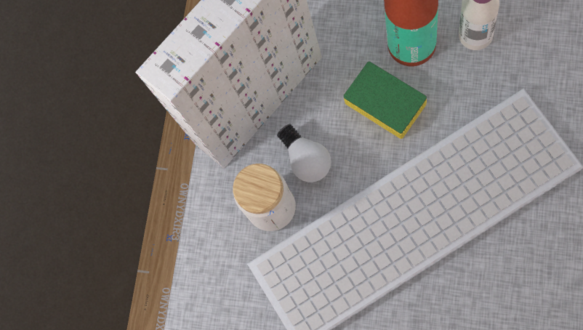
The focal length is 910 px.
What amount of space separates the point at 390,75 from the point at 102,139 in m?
0.745

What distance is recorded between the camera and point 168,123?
84.19 inches

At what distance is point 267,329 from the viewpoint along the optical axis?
118.1 cm

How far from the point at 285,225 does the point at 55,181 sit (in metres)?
0.542

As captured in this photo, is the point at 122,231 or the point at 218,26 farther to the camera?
the point at 122,231

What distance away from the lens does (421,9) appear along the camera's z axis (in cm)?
109.7

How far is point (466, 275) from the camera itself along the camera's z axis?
1.165 m

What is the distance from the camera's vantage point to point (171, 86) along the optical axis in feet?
3.221

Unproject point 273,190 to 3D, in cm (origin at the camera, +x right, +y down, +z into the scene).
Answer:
(-2.2, 3.1, 111.0)

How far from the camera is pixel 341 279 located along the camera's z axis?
117.1 centimetres

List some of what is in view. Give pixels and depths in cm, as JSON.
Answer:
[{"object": "bulb", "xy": [305, 155], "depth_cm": 118.0}, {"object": "keyboard", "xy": [413, 217], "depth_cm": 118.0}, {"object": "jar", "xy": [264, 197], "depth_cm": 110.9}, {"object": "sponge", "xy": [385, 99], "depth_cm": 121.0}]

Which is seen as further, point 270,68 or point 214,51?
point 270,68

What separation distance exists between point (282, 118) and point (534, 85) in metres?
0.343

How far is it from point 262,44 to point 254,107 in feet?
0.428

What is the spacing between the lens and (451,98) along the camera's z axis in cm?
123.0

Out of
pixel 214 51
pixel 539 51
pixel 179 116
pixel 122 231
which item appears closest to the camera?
pixel 214 51

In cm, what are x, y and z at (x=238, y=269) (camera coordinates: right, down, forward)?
(-7.0, 13.8, 120.7)

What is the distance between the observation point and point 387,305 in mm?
1168
